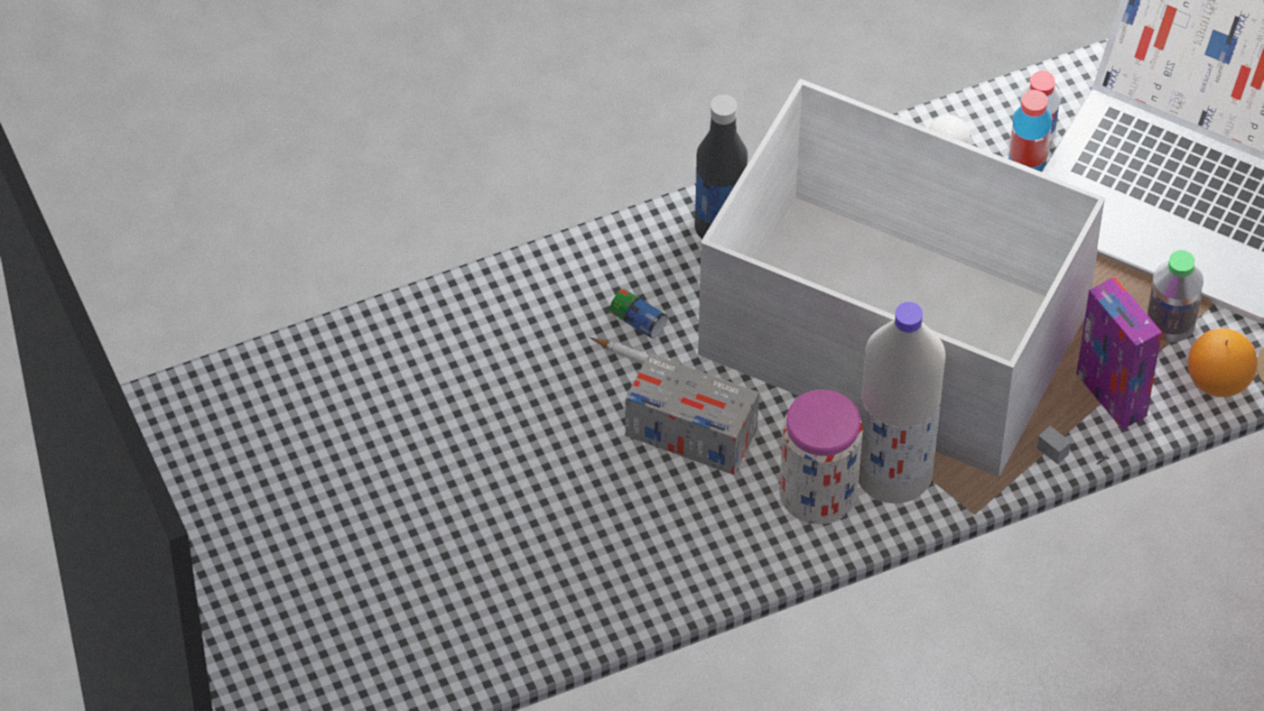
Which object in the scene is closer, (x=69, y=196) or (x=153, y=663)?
(x=153, y=663)

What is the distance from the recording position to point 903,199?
5257 mm

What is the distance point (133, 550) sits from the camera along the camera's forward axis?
15.446ft

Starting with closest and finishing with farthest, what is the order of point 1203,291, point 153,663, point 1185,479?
point 153,663 < point 1203,291 < point 1185,479

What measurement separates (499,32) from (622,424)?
1650 mm

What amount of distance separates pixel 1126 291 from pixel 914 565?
1178 mm

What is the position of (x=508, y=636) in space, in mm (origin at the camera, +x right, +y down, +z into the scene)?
(-137, 312, 5009)

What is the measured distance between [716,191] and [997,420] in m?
0.447

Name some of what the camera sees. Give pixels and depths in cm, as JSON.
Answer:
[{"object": "jar", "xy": [820, 457], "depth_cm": 498.3}]

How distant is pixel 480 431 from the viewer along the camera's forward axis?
516.5 cm

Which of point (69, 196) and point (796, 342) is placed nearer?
point (796, 342)

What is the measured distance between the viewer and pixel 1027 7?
6745 millimetres

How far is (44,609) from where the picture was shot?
6135 mm

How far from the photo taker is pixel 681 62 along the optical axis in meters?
6.682

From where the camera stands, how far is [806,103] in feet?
17.059

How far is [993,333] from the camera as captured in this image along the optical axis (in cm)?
524.2

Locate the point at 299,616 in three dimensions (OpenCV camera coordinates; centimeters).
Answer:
(-37.0, 29.1, 502.2)

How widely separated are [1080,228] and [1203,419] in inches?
10.41
